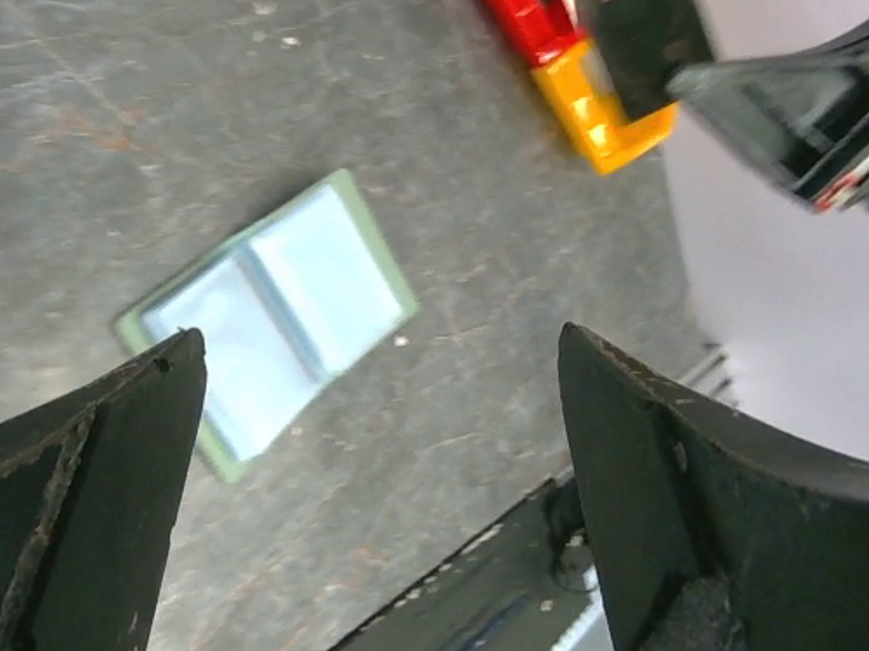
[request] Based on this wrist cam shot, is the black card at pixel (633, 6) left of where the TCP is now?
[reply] no
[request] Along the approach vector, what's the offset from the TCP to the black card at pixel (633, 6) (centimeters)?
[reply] 21
